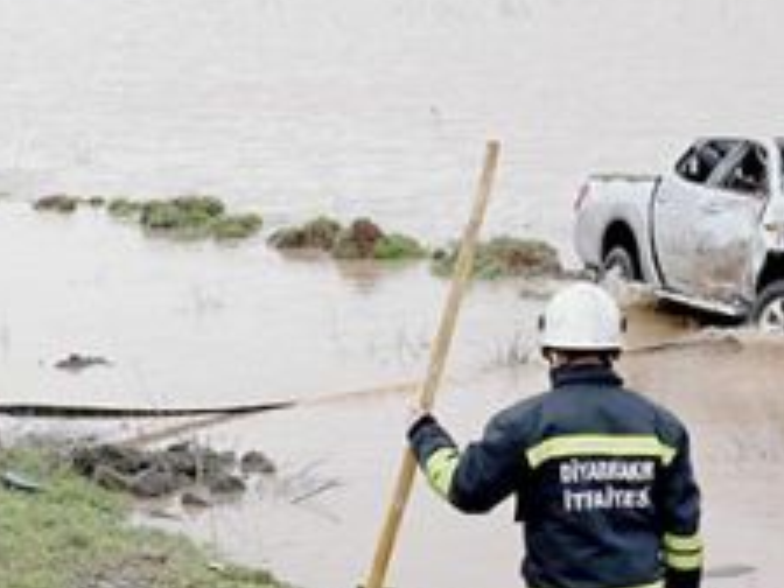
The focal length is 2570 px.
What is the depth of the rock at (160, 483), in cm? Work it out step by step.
Opposite edges: (131, 480), (183, 486)
Actual size: about 29.9 cm
Size in pixels = sqrt((183 - 131)^2 + (486 - 480)^2) = 52 px
Distance = focal length * actual size / size in pixels = 2570 * 29.9 / 52 = 1477.8 cm
